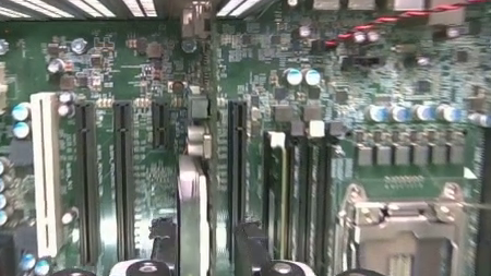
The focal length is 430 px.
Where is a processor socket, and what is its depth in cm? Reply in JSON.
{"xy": [409, 241], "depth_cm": 24.1}
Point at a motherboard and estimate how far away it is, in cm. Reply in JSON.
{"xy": [337, 132], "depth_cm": 21.8}
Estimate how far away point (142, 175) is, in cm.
23.6
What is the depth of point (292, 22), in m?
0.229
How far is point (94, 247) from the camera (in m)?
0.238
